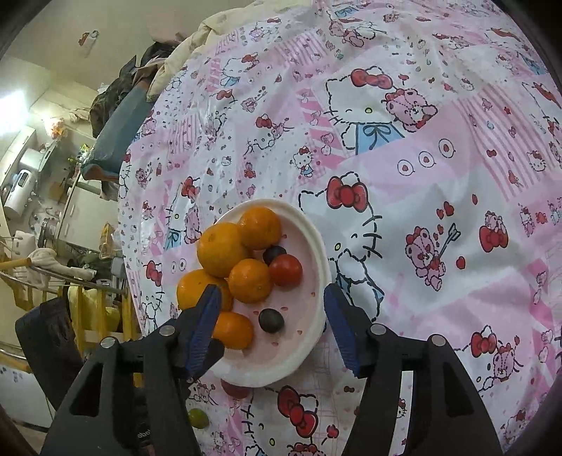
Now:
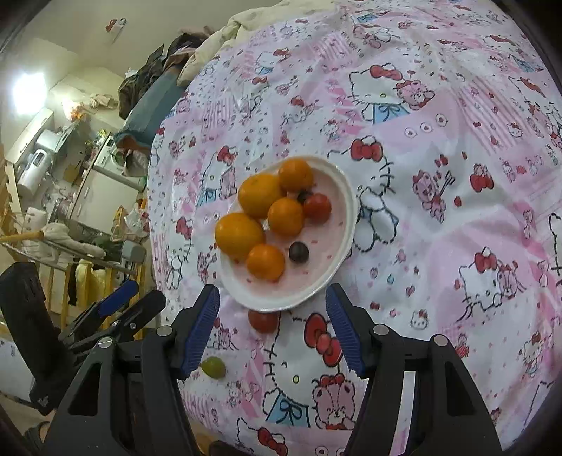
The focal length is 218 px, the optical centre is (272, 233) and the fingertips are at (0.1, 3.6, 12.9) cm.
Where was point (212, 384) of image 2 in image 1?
[198, 431]
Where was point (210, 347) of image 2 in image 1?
[192, 398]
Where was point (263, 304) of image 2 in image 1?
[234, 374]
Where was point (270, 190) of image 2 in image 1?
[230, 249]
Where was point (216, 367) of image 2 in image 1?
[199, 419]
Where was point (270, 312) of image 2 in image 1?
[241, 386]
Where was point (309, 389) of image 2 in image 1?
[285, 452]
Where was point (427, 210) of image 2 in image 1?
[421, 278]
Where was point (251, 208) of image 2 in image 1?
[211, 269]
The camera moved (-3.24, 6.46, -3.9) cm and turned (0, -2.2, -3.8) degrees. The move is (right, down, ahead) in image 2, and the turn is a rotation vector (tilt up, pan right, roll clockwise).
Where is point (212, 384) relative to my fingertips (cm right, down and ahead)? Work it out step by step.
In image 1: (198, 431)
Lens distortion: too large to triangulate
Estimated depth ≈ 24.2 cm
Right of the camera ≈ -8.4 cm
Down from the camera ≈ 21.1 cm
Offset = (right, down, depth) - fingertips = (-8.4, 21.1, 24.2) - (0.1, 3.6, 12.9) = (-8.5, 17.5, 11.3) cm
Between the fingers? no
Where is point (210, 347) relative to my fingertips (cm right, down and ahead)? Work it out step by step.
In image 1: (192, 398)
Lens distortion: too large to triangulate
Estimated depth ≈ 26.9 cm
Right of the camera ≈ -8.7 cm
Down from the camera ≈ 16.1 cm
Offset = (right, down, depth) - fingertips = (-8.7, 16.1, 26.9) - (0.1, 3.6, 12.9) = (-8.8, 12.5, 14.0) cm
Between the fingers? no
